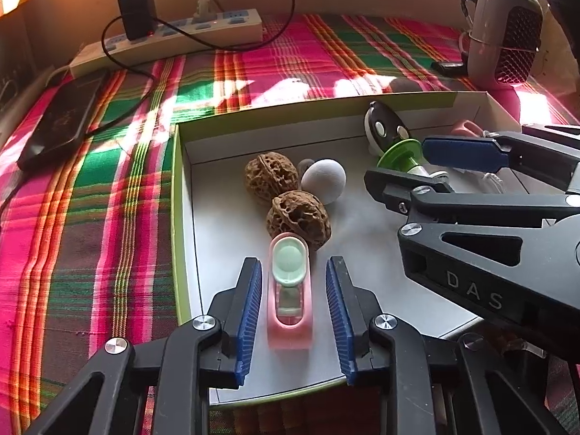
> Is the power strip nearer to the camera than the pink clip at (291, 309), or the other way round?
pink clip
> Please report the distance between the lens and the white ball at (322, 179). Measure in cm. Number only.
15.2
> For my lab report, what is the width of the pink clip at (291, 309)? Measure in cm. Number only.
1.7
